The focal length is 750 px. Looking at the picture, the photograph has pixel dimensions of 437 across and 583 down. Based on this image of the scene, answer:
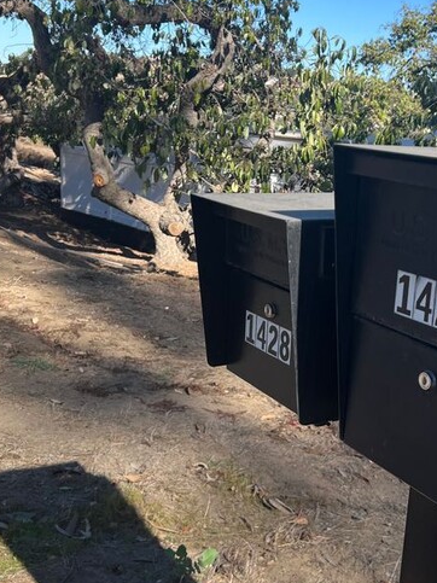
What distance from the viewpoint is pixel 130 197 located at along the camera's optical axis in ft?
33.1

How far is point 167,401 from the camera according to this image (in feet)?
15.8

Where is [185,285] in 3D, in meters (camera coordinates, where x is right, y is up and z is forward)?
(-0.38, 0.07, 8.67)

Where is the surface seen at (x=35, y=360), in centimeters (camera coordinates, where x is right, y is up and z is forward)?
(-129, -48, 541)

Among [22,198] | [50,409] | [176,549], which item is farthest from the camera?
[22,198]

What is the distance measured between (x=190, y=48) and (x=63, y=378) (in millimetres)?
5101

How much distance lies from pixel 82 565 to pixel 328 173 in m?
7.09

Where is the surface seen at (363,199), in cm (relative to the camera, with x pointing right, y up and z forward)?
(25, 16, 129)

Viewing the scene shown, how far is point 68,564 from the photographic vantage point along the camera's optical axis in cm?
316

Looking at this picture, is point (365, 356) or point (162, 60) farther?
point (162, 60)

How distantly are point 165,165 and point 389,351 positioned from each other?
839 centimetres

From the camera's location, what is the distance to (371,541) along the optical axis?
3371mm

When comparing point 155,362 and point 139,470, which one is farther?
point 155,362

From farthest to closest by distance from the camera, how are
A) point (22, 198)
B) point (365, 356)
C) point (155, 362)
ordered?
point (22, 198) → point (155, 362) → point (365, 356)

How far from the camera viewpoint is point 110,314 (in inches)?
270

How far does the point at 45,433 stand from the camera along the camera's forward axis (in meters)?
4.25

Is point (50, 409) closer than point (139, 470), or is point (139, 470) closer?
point (139, 470)

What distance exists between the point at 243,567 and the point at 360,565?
50 cm

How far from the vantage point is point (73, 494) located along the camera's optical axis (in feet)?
12.0

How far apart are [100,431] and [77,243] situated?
812 centimetres

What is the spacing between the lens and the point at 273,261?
5.24 ft

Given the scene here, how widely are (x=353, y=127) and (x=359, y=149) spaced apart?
7256 millimetres

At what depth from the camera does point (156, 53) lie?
9037mm
